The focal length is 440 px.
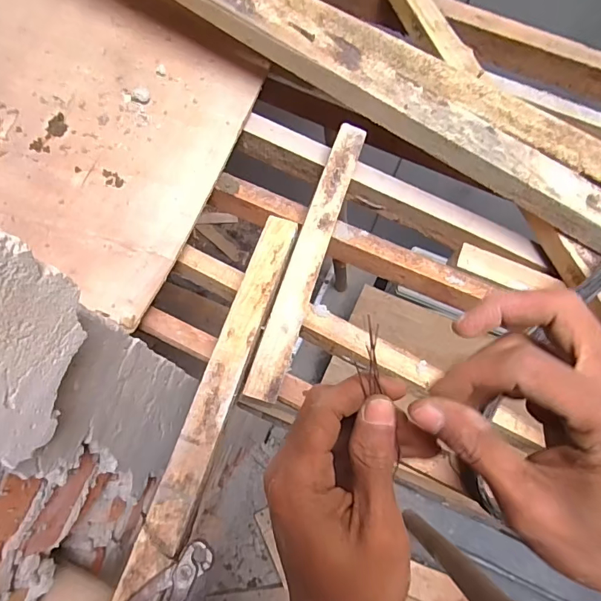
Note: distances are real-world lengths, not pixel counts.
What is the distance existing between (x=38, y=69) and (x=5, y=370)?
0.60 metres

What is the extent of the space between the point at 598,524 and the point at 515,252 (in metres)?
0.50

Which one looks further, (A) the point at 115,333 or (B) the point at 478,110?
(B) the point at 478,110

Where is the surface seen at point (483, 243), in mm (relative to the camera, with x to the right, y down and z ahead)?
(250, -78, 599)

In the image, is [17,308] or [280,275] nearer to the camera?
[17,308]

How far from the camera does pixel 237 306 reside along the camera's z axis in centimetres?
48.3

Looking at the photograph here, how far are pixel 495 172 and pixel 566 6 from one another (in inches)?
34.23

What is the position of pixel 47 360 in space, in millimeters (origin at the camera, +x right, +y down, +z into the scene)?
(-133, 31, 231)

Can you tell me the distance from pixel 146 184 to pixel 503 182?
0.45 meters

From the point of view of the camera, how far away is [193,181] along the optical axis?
57.0cm

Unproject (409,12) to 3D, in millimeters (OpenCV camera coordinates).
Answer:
(167, -441, 673)

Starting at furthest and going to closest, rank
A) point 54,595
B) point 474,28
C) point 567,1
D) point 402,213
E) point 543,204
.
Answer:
point 567,1, point 474,28, point 402,213, point 543,204, point 54,595

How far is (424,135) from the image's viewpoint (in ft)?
1.77

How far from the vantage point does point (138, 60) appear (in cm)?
63.5

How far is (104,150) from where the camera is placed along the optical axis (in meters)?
0.59

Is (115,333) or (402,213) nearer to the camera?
(115,333)

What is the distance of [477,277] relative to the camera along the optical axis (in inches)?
22.33

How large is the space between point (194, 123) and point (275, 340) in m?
0.34

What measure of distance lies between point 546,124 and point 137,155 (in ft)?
1.74

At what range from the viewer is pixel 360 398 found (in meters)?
0.20

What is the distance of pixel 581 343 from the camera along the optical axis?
0.571 feet

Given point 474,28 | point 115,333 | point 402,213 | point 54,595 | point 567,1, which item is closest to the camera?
point 115,333

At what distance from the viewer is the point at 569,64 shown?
70.6 cm
